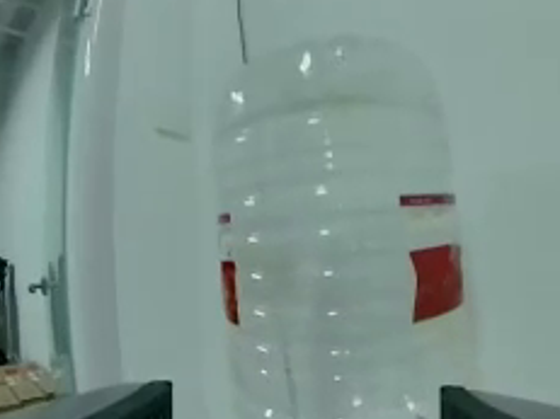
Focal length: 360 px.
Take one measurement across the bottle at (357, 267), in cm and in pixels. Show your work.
Real span ≈ 20.7 cm
Opposite edges: (222, 285), (460, 255)
Span in pixels = √((460 − 222)² + (285 − 255)²) = 240 px
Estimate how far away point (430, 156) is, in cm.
29.7
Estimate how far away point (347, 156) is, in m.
0.275
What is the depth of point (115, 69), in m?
0.754
